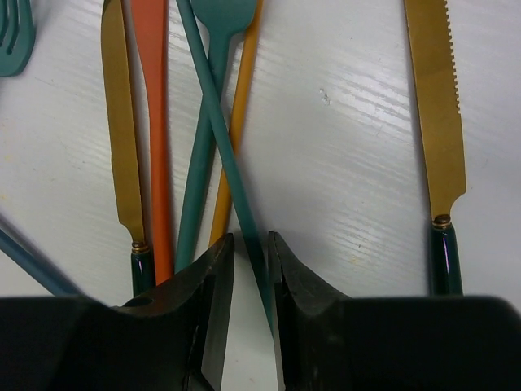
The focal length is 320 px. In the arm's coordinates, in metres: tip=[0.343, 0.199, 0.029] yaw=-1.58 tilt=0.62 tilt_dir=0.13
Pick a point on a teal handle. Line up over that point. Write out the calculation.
Teal handle: pixel (240, 208)
Going straight down, the gripper lands at: (250, 239)
Offset right in the image ≈ -0.003 m
Offset up in the image ≈ 0.016 m
Image right, in the arm's axes = (cos(yaw), sin(yaw)) = (cos(-1.58), sin(-1.58)) = (-0.009, -1.000)
Image up, in the arm's axes = (-sin(yaw), cos(yaw)) = (1.000, -0.009)
Move = offset right * image right + offset up * image up = -0.003 * (-0.009, -1.000) + 0.016 * (1.000, -0.009) = (0.016, 0.003) m
New position = tip + move = (0.343, 0.199) + (0.016, 0.003) = (0.359, 0.202) m
Distance to move = sqrt(0.016^2 + 0.003^2) = 0.016 m
Lined up already (within 0.02 m)? 0.016 < 0.02, so yes
